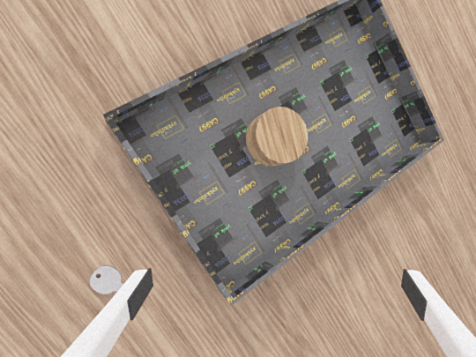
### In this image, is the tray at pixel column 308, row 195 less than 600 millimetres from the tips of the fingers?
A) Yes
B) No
A) Yes

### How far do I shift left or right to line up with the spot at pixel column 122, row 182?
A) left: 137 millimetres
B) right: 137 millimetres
A) left: 137 millimetres

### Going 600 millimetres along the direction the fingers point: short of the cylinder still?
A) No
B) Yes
A) No

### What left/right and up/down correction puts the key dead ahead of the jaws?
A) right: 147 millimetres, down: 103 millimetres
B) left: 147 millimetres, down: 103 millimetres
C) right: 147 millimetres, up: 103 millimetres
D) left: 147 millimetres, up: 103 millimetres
B) left: 147 millimetres, down: 103 millimetres

